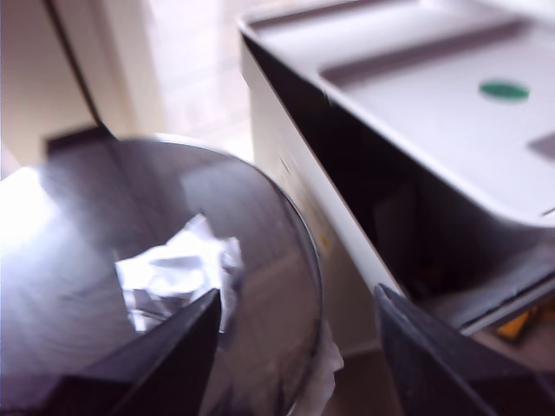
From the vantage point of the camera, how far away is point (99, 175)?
1.014ft

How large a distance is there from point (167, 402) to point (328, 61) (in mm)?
346

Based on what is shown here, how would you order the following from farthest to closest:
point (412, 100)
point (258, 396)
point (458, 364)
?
1. point (412, 100)
2. point (258, 396)
3. point (458, 364)

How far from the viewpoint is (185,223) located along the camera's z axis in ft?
0.973

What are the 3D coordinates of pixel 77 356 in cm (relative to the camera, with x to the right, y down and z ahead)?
(-13.1, 8.8, 24.6)

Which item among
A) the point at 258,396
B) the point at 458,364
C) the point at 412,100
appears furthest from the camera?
the point at 412,100

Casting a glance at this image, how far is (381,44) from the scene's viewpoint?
388mm

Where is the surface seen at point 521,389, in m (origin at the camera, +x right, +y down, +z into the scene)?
(0.037, 0.027, 0.061)

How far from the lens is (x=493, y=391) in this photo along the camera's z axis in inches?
2.69

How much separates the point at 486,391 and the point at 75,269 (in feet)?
0.896

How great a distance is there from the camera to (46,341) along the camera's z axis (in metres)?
0.249

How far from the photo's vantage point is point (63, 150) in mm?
318

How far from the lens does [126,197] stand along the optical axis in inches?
11.92

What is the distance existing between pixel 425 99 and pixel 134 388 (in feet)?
1.183

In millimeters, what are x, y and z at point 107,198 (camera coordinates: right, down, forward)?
(-137, -14, 301)

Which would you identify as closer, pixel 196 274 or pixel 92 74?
pixel 196 274

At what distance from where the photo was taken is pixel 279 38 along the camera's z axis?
0.381 metres

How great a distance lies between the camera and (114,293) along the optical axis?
0.267 m

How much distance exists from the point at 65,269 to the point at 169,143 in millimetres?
126

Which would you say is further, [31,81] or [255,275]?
[31,81]

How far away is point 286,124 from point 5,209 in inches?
8.84

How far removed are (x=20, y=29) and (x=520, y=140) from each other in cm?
47.6

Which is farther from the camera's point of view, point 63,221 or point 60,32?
point 60,32
